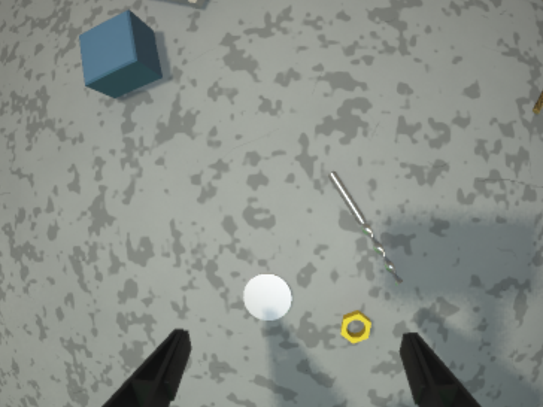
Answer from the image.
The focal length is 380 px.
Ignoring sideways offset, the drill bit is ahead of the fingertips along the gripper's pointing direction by 0.066 m.
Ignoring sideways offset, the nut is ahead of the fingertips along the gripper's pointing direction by 0.049 m.
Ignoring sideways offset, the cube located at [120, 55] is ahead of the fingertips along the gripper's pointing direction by 0.075 m.
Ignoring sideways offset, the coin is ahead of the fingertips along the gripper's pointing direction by 0.059 m.
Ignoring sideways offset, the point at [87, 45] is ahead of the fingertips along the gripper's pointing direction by 0.080 m.
